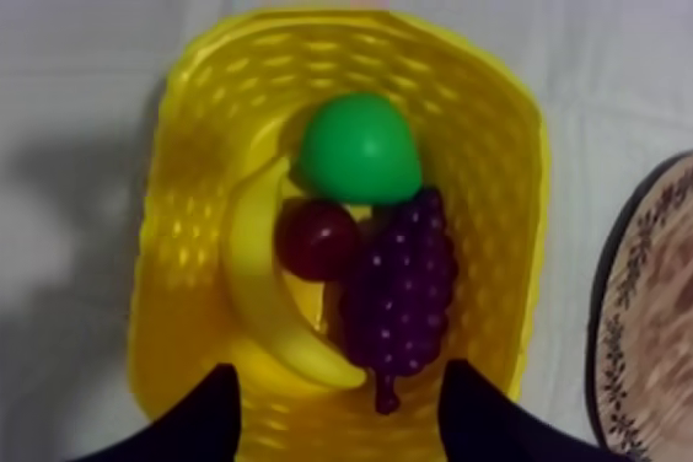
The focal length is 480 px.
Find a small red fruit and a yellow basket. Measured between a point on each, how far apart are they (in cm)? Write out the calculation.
Small red fruit: at (317, 240), depth ≈ 29.3 cm
Yellow basket: at (194, 149), depth ≈ 25.4 cm
Gap across the image ≈ 8.4 cm
Depth gap = 29.3 - 25.4 = 3.9 cm
Distance = sqrt(gap across the image^2 + depth gap^2) = sqrt(8.4^2 + 3.9^2) = 9.3 cm
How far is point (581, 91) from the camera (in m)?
0.324
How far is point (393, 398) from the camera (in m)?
0.277
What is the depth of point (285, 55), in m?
0.258
